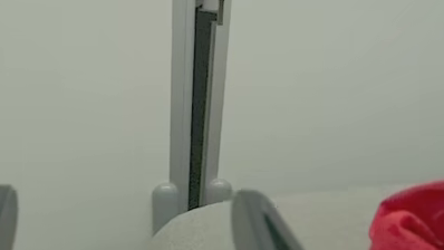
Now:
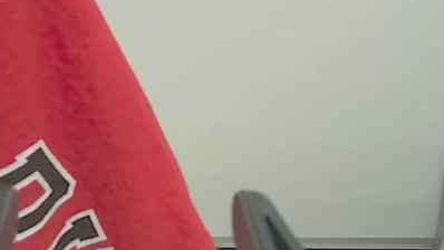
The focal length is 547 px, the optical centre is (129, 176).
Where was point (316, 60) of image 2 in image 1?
[28, 119]
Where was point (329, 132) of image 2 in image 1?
[48, 185]
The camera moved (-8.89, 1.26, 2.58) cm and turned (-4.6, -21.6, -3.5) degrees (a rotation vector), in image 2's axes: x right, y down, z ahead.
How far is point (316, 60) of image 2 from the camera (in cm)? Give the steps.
Match in image 1: (28, 119)
Lens distortion: small
Without the rotation = (28, 119) rotated by (4.6, 21.6, 3.5) degrees = (242, 74)
Shift in x = 242 - 316 = -74 px
Pixels from centre = 242 - 129 = 113 px
Depth = (focal length · move right - pixels from centre · move ahead) / shift = (547 · (-8.89) - 113 · 2.58) / (-74) = (-4862.83 - 291.54) / (-74) = -5154.37 / (-74) = 69.7 cm
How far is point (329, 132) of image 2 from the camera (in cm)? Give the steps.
Match in image 1: (48, 185)
Lens distortion: small
Without the rotation = (48, 185) rotated by (4.6, 21.6, 3.5) degrees = (258, 142)
Shift in x = 258 - 329 = -71 px
Pixels from centre = 258 - 129 = 129 px
Depth = (focal length · move right - pixels from centre · move ahead) / shift = (547 · (-8.89) - 129 · 2.58) / (-71) = (-4862.83 - 332.82) / (-71) = -5195.65 / (-71) = 73.2 cm
